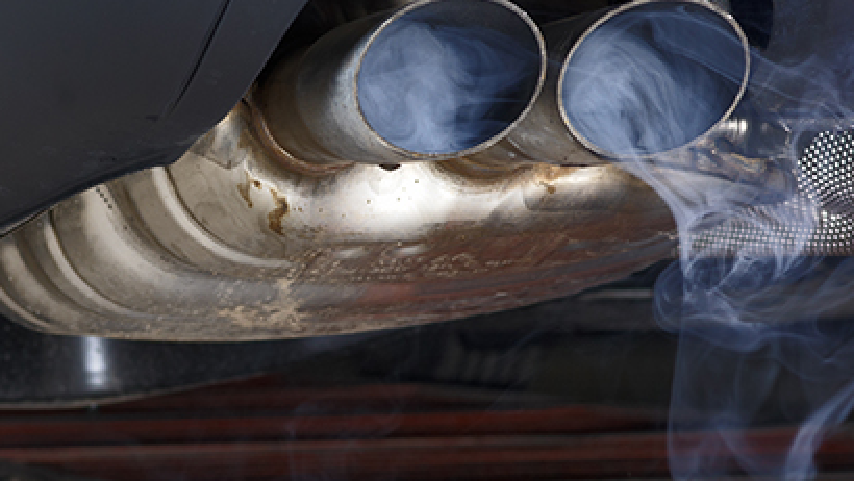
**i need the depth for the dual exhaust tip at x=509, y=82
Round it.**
About 0.64 meters.

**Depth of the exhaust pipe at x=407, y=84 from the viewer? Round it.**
About 0.65 meters.

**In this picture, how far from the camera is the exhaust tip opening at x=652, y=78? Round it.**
About 0.66 meters.

